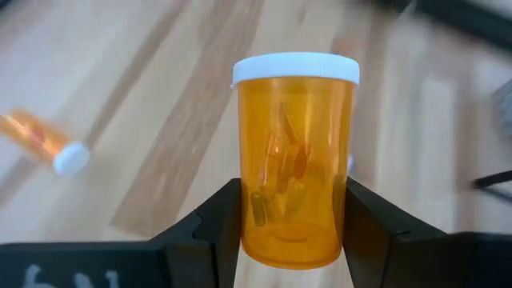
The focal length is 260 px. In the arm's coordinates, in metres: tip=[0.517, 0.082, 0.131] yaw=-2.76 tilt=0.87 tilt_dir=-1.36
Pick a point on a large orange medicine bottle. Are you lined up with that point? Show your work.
Large orange medicine bottle: at (295, 161)
Going straight down, the gripper lands at: (286, 188)
Offset right in the picture ≈ -0.006 m, after correcting for the viewing angle (in raw pixels, the point is right of the landing spot)
Offset up in the picture ≈ -0.001 m
Picture right, in the arm's axes = (cos(yaw), sin(yaw)) = (cos(-2.76), sin(-2.76)) = (-0.928, -0.372)
Picture up, in the arm's axes = (-sin(yaw), cos(yaw)) = (0.372, -0.928)
Move = offset right × picture right + offset up × picture up = -0.006 × (-0.928, -0.372) + (-0.001) × (0.372, -0.928) = (0.005, 0.003) m
Target = tip + move = (0.517, 0.082) + (0.005, 0.003) = (0.522, 0.085) m
Length of the move = √(0.005² + 0.003²) = 0.006 m
Lined up (within 0.02 m)? 0.006 < 0.02, so yes
